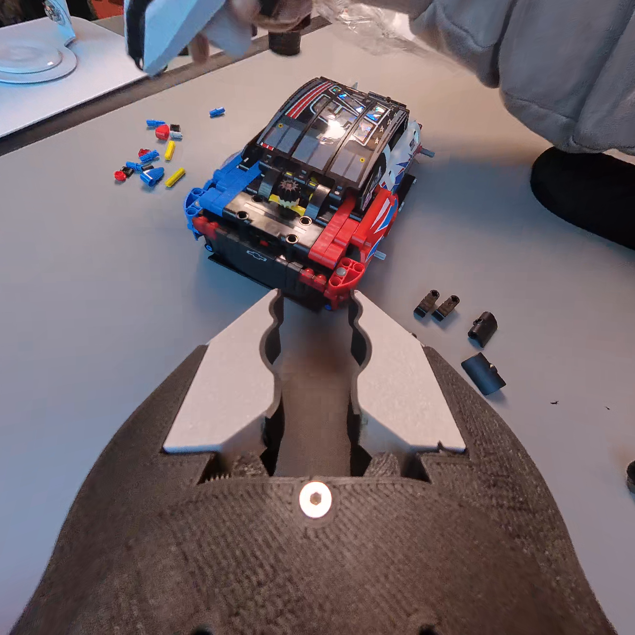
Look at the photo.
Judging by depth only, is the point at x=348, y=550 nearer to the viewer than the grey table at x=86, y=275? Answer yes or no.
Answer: yes
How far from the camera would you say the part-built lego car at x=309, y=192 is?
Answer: Somewhere near 0.164 meters.
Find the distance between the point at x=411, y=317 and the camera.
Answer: Looks like 0.191 meters.
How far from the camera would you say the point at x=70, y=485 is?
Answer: Its depth is about 0.124 meters.
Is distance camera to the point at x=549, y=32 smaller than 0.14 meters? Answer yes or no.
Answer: no
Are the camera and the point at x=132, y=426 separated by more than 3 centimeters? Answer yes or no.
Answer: yes
